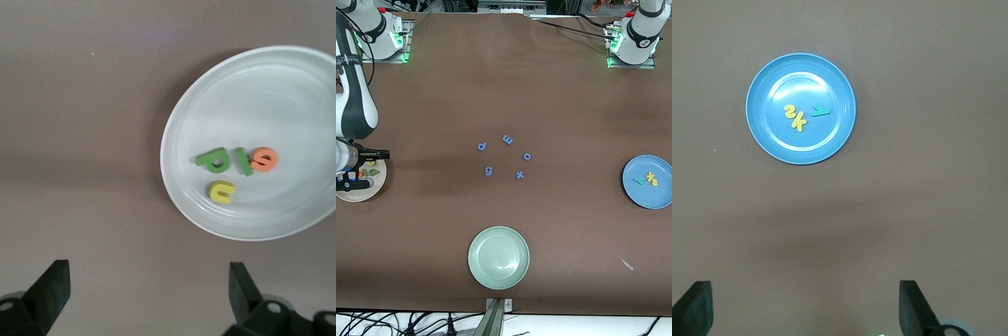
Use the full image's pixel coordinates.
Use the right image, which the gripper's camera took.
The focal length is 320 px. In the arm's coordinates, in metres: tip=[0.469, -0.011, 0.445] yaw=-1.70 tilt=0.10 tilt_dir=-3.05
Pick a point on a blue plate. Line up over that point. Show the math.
Blue plate: pixel (800, 143)
Going straight down, the gripper lands at: (816, 157)
Gap right in the picture ≈ -0.029 m
Gap up in the picture ≈ 0.024 m
Picture right, in the arm's axes = (cos(yaw), sin(yaw)) = (cos(-1.70), sin(-1.70)) = (-0.129, -0.992)
Picture up, in the arm's axes = (-sin(yaw), cos(yaw)) = (0.992, -0.129)
Move = gap right · picture right + gap up · picture up = -0.029 · (-0.129, -0.992) + 0.024 · (0.992, -0.129) = (0.028, 0.026) m
New position = tip + move = (0.469, -0.011) + (0.028, 0.026) = (0.497, 0.015) m
Distance to move = √(0.028² + 0.026²) = 0.038 m
Lined up to begin with (within 0.02 m)? 0.038 ≥ 0.02, so no
